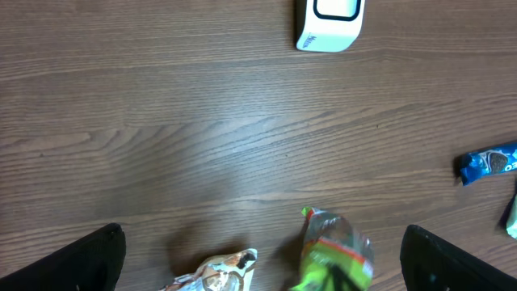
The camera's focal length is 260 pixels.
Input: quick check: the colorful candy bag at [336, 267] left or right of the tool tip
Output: right
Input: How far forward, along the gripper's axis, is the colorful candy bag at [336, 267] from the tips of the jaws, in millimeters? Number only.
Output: 147
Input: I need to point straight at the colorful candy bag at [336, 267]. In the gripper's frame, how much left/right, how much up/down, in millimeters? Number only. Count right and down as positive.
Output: 92, 197
